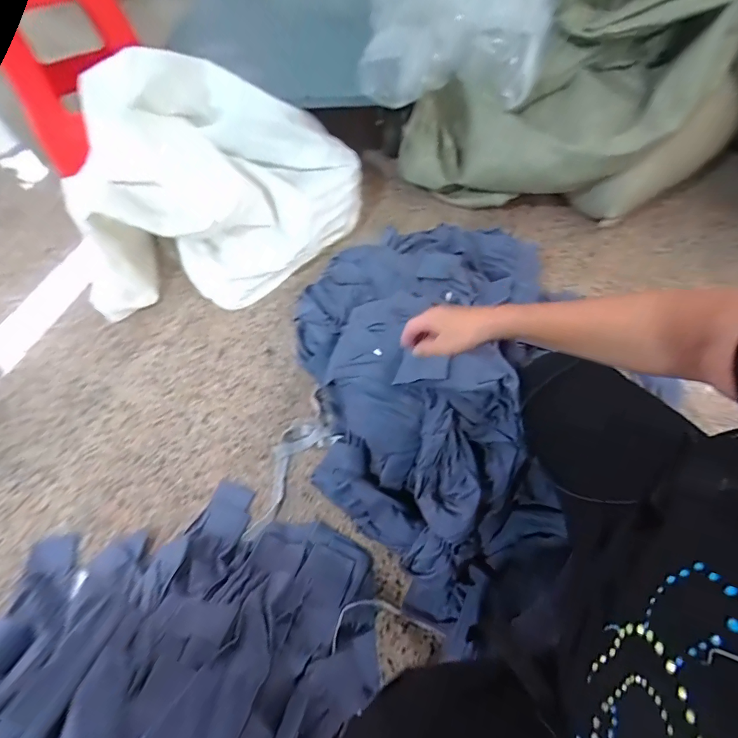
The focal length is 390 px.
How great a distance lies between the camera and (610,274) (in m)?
0.986

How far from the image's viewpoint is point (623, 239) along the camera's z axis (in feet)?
3.428

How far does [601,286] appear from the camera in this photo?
967mm

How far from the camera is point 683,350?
332mm

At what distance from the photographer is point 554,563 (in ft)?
2.109

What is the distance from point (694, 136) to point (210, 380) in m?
1.245

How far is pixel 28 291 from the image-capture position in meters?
0.964

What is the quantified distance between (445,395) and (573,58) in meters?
0.874

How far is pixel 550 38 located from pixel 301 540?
116.1 cm

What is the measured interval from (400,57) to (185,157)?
1.877ft

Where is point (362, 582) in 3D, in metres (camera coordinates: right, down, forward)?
(-0.010, 0.367, 0.674)

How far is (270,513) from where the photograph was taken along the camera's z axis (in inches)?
28.34

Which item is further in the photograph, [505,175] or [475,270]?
[505,175]

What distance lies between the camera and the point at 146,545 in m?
0.704

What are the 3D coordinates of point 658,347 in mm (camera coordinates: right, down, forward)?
(258, -20, 349)

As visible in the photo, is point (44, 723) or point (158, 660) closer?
point (44, 723)

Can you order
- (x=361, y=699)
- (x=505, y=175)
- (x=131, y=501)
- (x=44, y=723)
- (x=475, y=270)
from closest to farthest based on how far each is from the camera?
(x=44, y=723) → (x=361, y=699) → (x=131, y=501) → (x=475, y=270) → (x=505, y=175)

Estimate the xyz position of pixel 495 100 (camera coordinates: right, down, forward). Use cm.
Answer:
(29.9, -63.4, 92.3)

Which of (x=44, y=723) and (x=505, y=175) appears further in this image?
(x=505, y=175)

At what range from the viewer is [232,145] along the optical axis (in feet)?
3.281

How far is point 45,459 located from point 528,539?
0.933 meters

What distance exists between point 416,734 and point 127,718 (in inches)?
11.23

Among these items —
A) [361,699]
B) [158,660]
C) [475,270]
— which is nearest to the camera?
[158,660]
